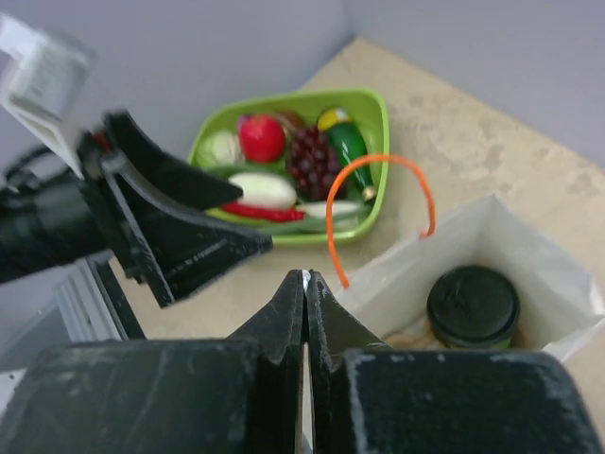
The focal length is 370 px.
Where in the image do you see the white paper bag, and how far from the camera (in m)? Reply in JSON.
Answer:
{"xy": [529, 241], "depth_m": 0.281}

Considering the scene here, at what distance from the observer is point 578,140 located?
20.66 inches

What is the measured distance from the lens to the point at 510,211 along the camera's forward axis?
280mm

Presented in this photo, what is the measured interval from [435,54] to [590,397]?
555mm

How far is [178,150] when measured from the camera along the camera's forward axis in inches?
28.86

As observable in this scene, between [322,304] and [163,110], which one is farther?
[163,110]

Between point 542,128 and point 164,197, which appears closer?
point 164,197

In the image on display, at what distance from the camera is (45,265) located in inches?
9.38

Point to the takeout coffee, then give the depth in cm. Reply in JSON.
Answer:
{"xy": [473, 305], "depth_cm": 37.4}

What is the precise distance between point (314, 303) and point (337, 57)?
778 millimetres

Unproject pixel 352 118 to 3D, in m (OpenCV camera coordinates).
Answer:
(0.072, -0.195, 0.635)

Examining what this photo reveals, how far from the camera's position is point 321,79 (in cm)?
76.5

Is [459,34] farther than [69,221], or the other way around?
[459,34]

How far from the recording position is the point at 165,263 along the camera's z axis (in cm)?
23.4

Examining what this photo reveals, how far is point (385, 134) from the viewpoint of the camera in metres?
0.563

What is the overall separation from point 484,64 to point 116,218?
0.577 metres

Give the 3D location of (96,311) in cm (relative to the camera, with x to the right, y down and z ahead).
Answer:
(-40.7, 15.0, 70.3)

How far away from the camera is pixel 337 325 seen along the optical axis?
0.291 ft

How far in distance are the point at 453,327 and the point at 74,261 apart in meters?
0.332
